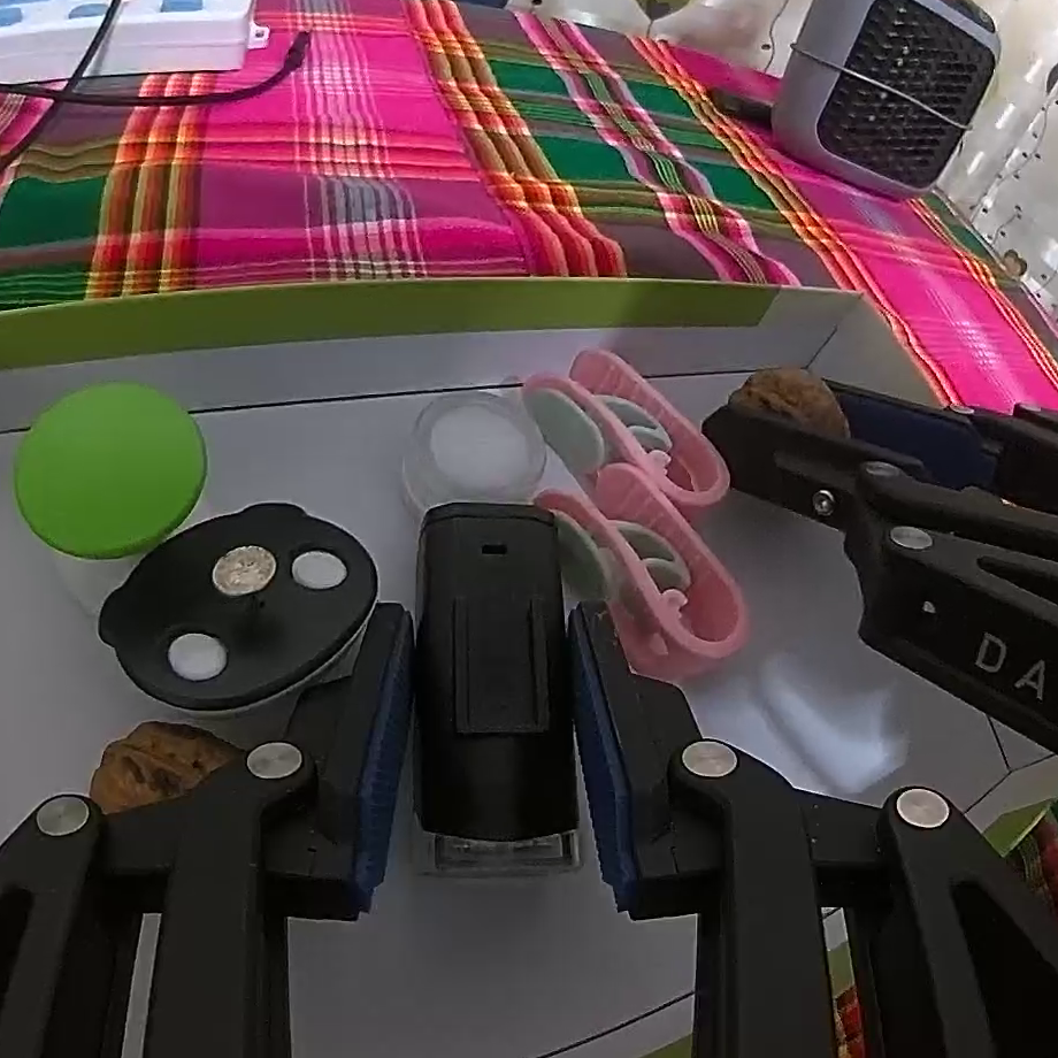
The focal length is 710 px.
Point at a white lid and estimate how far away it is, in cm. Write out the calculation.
Pixel: (478, 452)
Edges: (403, 458), (543, 442)
Size in pixels = √((543 - 403)² + (458 - 442)²) = 141 px
Actual size ≈ 2.8 cm
Distance = focal length · actual size / size in pixels = 710 · 2.8 / 141 = 14.1 cm
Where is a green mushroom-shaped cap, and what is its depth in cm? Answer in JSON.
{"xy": [110, 469], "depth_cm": 10.1}
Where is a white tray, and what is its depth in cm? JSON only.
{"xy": [306, 1033], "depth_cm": 8.2}
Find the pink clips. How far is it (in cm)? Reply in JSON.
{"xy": [639, 538], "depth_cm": 14.0}
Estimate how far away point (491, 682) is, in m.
0.11
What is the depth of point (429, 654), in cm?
11.2
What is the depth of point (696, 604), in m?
0.13
